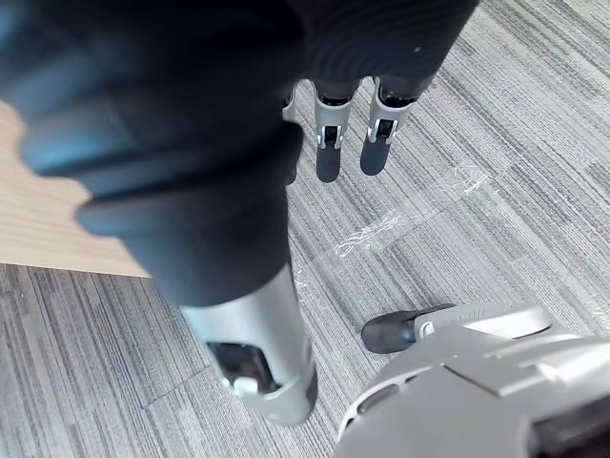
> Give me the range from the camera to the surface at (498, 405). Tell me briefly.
Roughly 17.3 cm from the viewpoint.
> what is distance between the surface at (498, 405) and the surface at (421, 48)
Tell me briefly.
Estimated: 19.8 cm.
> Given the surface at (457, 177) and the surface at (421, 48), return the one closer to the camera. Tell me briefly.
the surface at (421, 48)
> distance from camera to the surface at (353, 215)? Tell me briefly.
It's 60.7 cm away.
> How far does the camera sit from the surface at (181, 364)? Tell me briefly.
Around 66.7 cm.
